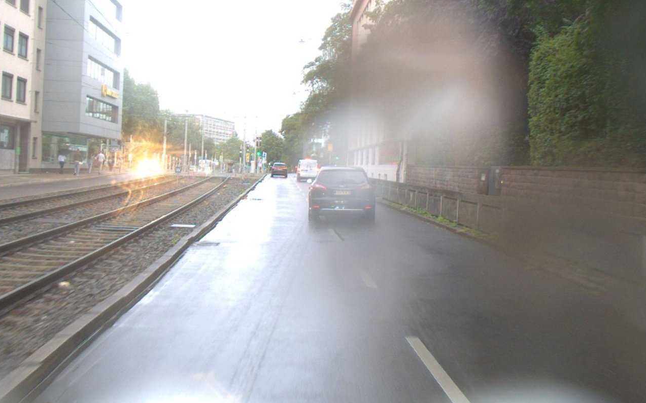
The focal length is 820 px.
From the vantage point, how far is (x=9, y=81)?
55620 millimetres

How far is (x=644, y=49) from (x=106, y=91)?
2346 inches

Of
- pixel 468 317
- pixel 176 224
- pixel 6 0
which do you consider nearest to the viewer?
pixel 468 317

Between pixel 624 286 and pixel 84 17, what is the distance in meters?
58.7

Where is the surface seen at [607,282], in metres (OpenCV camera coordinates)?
(3.63, 0.98, 10.57)

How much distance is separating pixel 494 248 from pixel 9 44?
156ft

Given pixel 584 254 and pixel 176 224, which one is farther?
pixel 176 224

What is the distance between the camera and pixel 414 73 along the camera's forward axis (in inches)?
1347

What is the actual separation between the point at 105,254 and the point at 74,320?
5.38m

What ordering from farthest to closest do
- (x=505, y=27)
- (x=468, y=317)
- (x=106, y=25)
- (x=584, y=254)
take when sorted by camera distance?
(x=106, y=25) > (x=505, y=27) > (x=584, y=254) > (x=468, y=317)

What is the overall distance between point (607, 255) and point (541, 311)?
9.69 feet

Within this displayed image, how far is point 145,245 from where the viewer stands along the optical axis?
14331mm

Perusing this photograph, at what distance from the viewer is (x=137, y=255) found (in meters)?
12.6

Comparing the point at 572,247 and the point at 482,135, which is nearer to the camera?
the point at 572,247

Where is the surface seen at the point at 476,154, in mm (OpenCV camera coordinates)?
(5504, -1588, 29332)

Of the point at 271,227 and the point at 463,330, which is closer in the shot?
the point at 463,330

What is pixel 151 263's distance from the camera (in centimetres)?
1132

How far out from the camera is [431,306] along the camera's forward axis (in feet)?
29.8

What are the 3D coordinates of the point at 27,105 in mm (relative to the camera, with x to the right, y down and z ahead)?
(-21255, -6584, 58437)

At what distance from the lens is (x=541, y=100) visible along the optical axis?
21.7 metres

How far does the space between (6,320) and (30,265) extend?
413cm

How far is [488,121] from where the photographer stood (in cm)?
2841

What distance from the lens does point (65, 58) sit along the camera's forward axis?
6235 cm
